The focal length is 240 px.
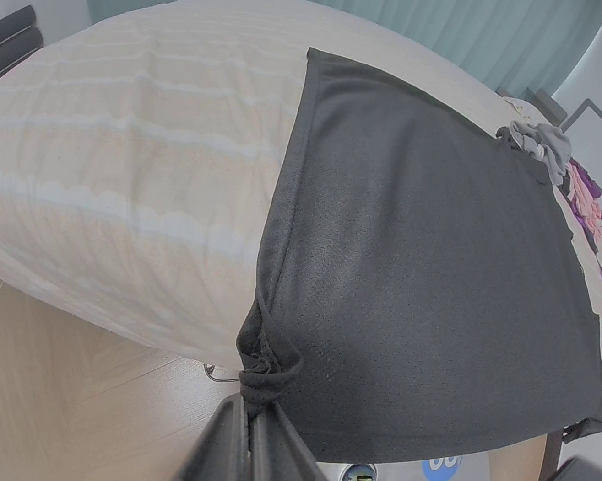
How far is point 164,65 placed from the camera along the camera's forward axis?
8.53 inches

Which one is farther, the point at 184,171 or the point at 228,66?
the point at 228,66

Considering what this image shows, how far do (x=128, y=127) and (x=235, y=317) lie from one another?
0.167 metres

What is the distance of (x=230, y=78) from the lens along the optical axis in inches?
8.80

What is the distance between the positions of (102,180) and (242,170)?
0.095 metres

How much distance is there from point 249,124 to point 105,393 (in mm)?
562

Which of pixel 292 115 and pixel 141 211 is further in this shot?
pixel 292 115

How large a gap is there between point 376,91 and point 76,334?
2.342 ft

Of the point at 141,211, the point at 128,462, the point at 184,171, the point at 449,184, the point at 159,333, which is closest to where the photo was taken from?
the point at 141,211

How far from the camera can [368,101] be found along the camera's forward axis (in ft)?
0.862

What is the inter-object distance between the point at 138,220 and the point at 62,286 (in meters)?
0.151

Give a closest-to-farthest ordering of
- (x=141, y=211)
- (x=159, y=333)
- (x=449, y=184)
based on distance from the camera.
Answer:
(x=141, y=211)
(x=159, y=333)
(x=449, y=184)

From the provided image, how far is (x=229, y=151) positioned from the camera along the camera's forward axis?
16.4cm

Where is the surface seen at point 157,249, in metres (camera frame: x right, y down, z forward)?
(-0.081, 0.003, 0.121)

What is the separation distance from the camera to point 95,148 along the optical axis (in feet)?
0.434

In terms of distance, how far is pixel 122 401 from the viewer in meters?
0.329

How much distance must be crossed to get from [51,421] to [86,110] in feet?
2.065

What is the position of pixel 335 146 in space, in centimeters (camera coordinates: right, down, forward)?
(3.1, -8.1, 20.5)

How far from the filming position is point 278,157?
0.175 m

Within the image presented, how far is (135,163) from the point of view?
13.5cm

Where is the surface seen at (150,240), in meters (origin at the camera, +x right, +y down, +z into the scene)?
(-0.086, -0.002, 0.120)

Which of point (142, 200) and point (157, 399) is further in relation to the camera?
point (157, 399)

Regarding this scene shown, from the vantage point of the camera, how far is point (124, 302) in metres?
0.150
